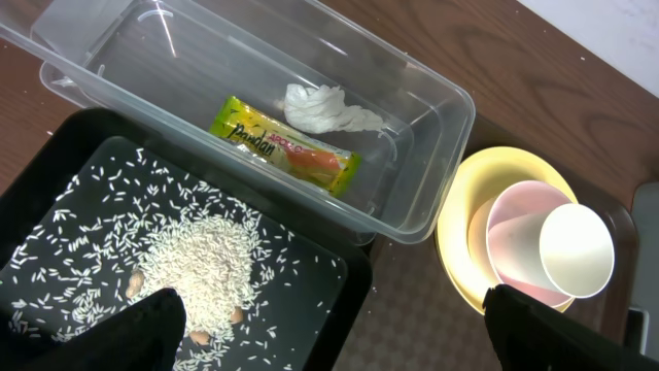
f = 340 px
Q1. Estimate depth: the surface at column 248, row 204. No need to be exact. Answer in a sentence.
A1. The depth is 31cm.

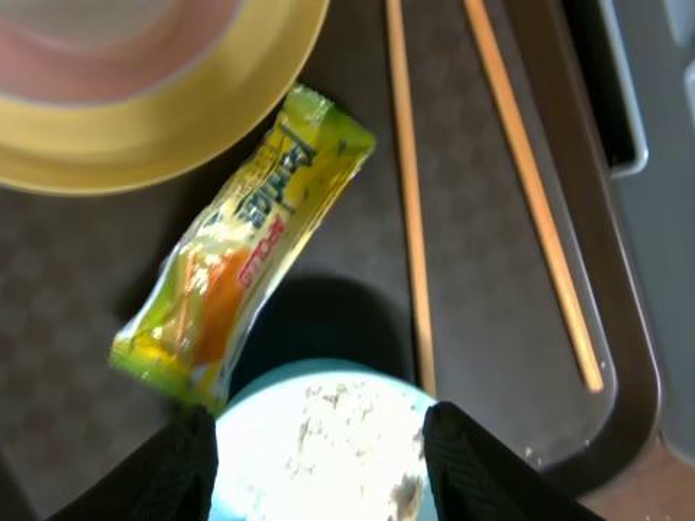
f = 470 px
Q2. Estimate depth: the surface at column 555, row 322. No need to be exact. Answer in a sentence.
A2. The depth is 23cm.

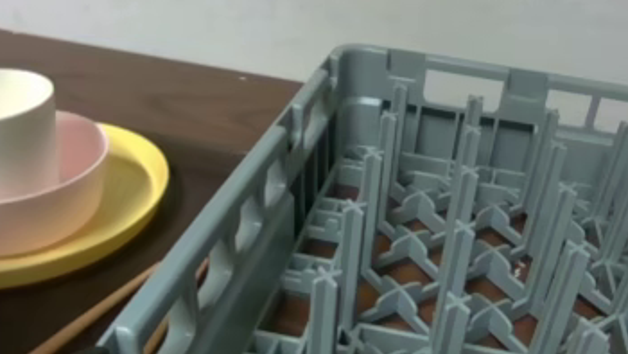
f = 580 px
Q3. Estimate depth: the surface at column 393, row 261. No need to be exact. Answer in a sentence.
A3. The depth is 37cm.

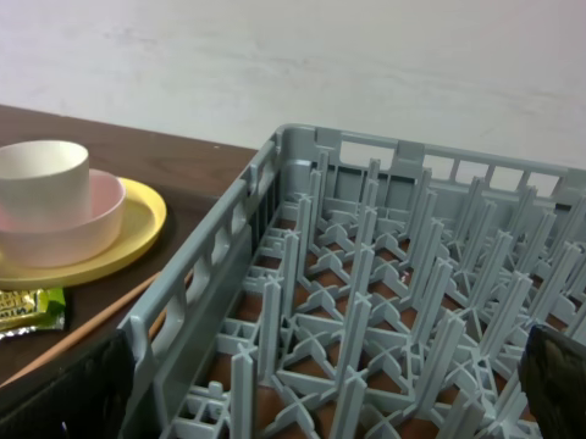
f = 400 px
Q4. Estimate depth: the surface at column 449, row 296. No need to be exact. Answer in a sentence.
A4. The depth is 36cm.

